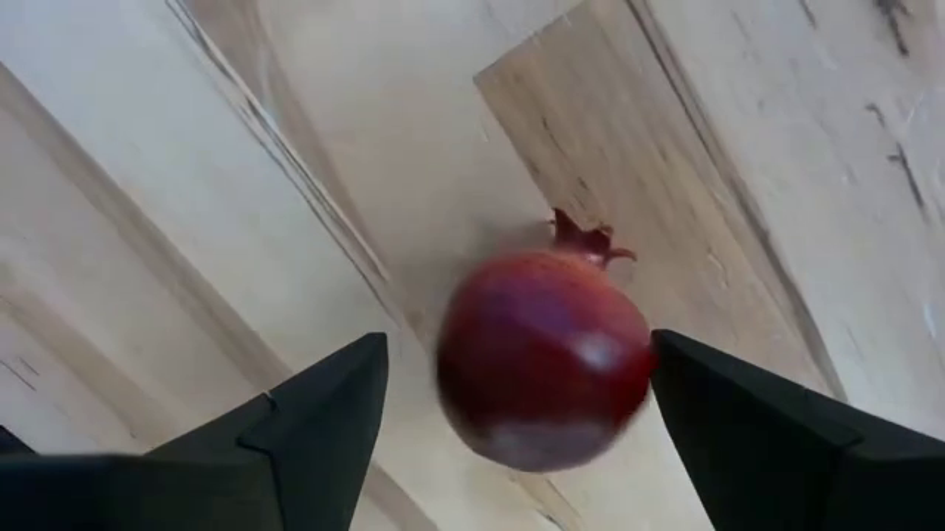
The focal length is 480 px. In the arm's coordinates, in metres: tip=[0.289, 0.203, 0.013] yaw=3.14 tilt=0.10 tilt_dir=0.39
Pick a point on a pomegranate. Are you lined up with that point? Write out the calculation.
Pomegranate: pixel (547, 359)
Spot straight below the gripper: (528, 347)
Offset right in the picture ≈ 0.003 m
Offset up in the picture ≈ 0.008 m, after correcting for the viewing angle (in raw pixels, the point is below the landing spot)
Picture right, in the arm's axes = (cos(yaw), sin(yaw)) = (cos(3.14), sin(3.14)) = (-1.000, 0.002)
Picture up, in the arm's axes = (-sin(yaw), cos(yaw)) = (-0.002, -1.000)
Move = offset right × picture right + offset up × picture up = 0.003 × (-1.000, 0.002) + 0.008 × (-0.002, -1.000) = (-0.003, -0.008) m
New position = tip + move = (0.289, 0.203) + (-0.003, -0.008) = (0.286, 0.195) m
Distance to move = √((-0.003)² + (-0.008)²) = 0.009 m
Lined up (within 0.02 m)? 0.009 < 0.02, so yes
